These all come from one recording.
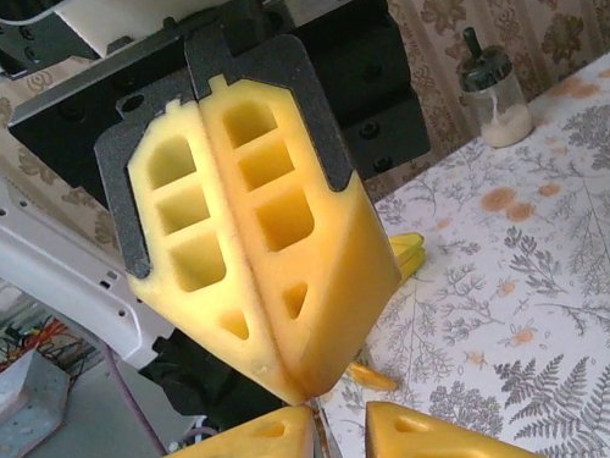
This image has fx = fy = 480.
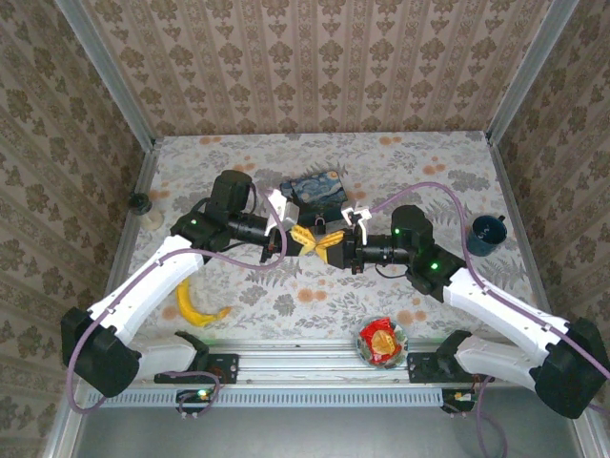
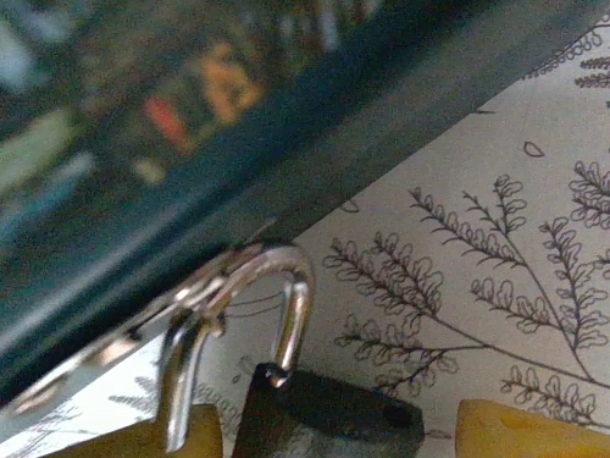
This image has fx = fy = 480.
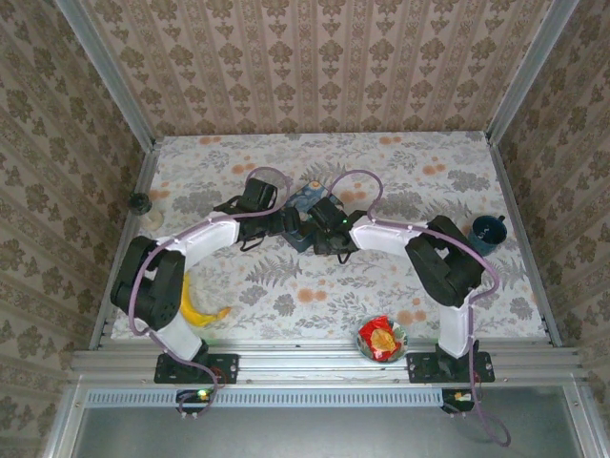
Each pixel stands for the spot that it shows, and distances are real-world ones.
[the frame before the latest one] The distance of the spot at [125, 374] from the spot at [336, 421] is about 5 cm.
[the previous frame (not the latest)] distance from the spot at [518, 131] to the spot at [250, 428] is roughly 8 cm
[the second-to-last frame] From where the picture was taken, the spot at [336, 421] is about 8 cm away.
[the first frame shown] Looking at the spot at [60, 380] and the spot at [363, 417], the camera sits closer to the spot at [363, 417].
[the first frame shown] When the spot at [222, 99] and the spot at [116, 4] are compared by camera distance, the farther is the spot at [116, 4].
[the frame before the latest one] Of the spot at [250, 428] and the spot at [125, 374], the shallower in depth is the spot at [250, 428].
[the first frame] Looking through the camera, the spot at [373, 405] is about 8 cm away.
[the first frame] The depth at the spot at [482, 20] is 66 cm.
